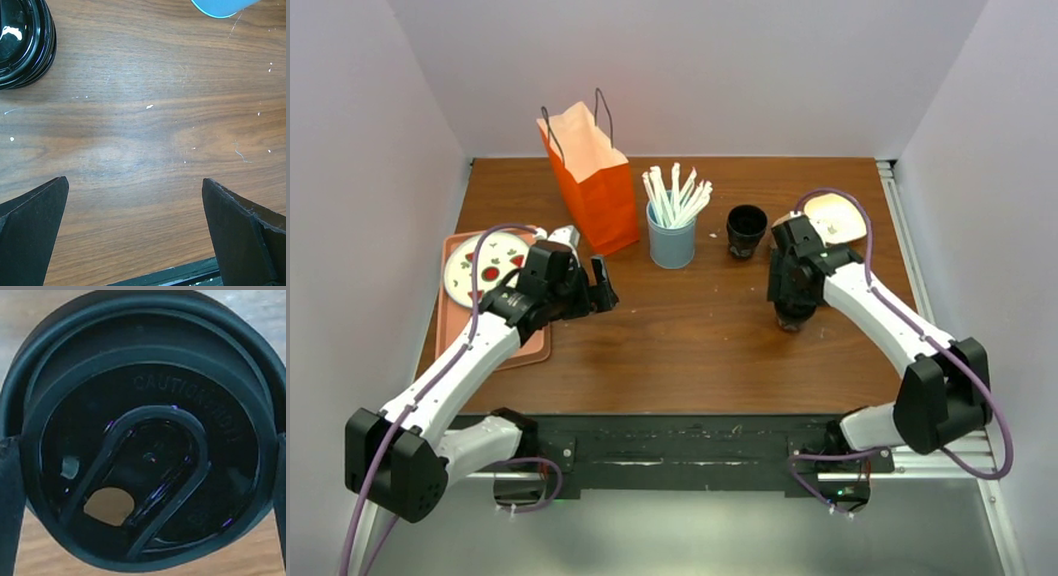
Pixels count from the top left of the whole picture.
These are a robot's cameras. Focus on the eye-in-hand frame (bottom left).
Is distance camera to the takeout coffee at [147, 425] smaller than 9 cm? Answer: nope
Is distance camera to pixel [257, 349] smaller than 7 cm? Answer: nope
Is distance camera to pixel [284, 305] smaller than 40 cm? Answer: yep
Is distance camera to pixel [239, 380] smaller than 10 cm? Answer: nope
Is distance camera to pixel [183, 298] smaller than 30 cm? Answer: yep
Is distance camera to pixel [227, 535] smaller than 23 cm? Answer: yep
